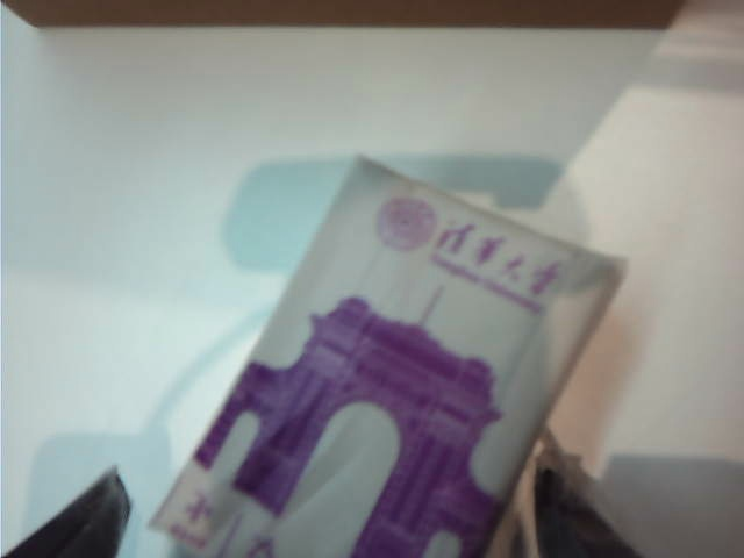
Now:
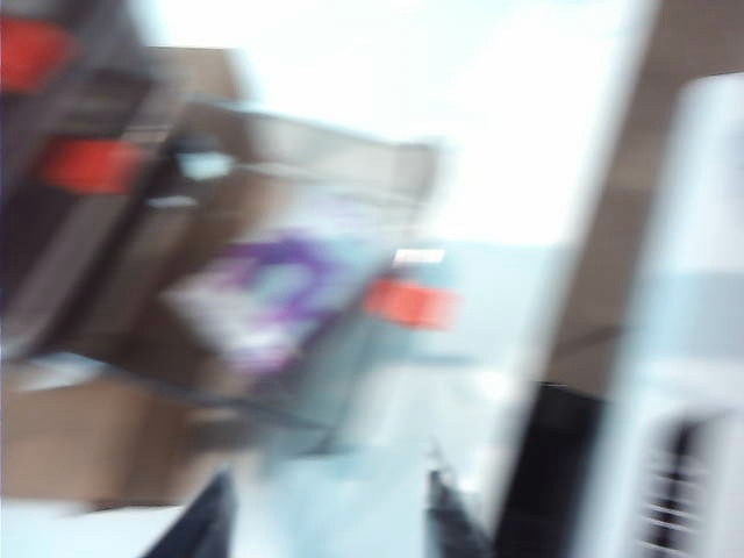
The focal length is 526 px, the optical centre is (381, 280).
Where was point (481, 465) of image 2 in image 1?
out of view
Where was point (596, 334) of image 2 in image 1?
out of view
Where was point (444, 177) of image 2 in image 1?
out of view
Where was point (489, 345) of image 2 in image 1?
out of view
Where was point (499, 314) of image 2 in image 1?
out of view
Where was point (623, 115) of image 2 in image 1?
out of view
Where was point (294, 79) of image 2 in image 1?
out of view
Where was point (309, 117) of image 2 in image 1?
out of view
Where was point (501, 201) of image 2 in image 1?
out of view
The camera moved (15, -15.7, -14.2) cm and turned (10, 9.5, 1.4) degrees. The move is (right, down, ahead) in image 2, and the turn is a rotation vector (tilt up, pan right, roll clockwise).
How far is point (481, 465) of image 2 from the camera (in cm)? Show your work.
In image 1: out of view, so can't triangulate
Depth by eye ≈ 29.7 cm
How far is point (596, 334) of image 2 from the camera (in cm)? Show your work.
In image 1: out of view, so can't triangulate
Depth by eye ≈ 110.0 cm
